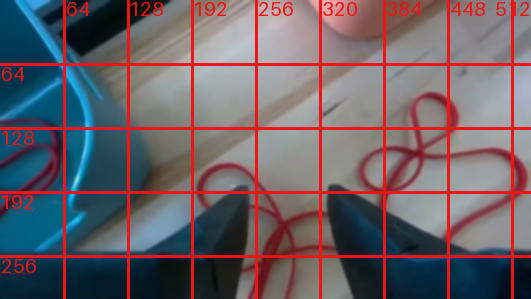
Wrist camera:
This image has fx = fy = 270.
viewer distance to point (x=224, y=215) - 8 cm.
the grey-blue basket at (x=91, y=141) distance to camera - 8 cm.
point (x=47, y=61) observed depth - 13 cm.
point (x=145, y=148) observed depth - 14 cm.
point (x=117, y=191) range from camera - 11 cm.
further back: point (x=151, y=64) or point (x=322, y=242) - Point (x=151, y=64).
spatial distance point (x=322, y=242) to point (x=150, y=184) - 9 cm.
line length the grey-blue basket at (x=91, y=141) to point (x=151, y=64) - 8 cm.
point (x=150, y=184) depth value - 14 cm.
